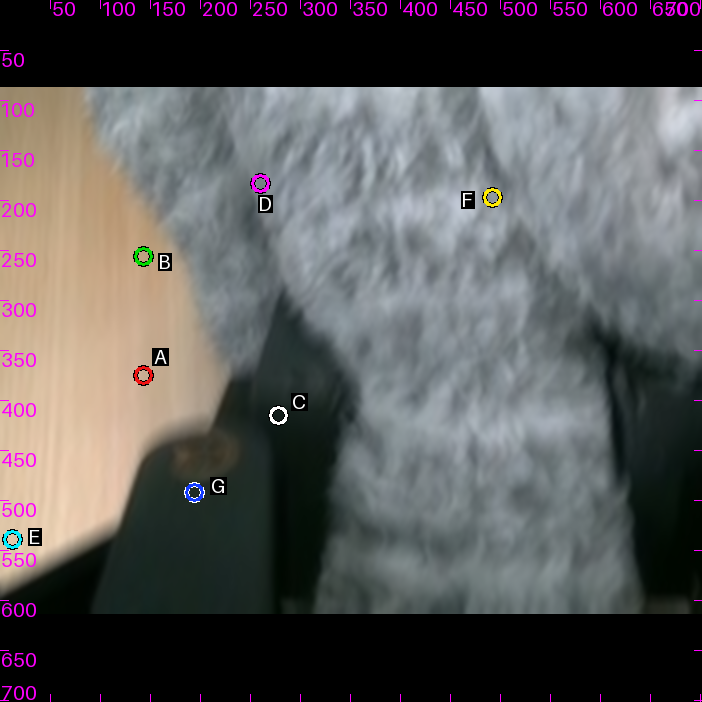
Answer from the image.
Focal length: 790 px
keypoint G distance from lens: 0.069 m
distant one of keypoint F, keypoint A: keypoint A
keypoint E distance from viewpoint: 0.186 m
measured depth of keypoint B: 0.210 m
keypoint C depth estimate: 0.080 m
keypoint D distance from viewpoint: 0.087 m
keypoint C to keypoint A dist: 0.122 m
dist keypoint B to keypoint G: 0.151 m
